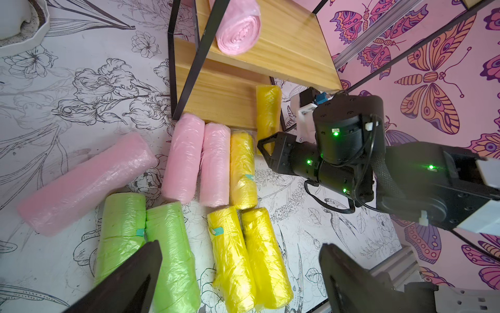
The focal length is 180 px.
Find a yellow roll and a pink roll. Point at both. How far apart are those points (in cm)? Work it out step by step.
Yellow roll: pixel (235, 283), depth ~ 25.7 cm
Pink roll: pixel (60, 203), depth ~ 19.6 cm
Gap in the image plane ~ 23.1 cm
Depth gap = 25.7 - 19.6 = 6.1 cm
Total distance = sqrt(gap in the image plane**2 + depth gap**2) = sqrt(23.1**2 + 6.1**2) = 23.9 cm
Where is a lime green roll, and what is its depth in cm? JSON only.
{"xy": [124, 214], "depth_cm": 21.7}
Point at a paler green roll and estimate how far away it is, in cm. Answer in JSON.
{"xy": [177, 289], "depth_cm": 21.8}
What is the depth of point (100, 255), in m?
0.200
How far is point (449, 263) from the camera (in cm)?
53.0
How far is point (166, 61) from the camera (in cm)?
38.0
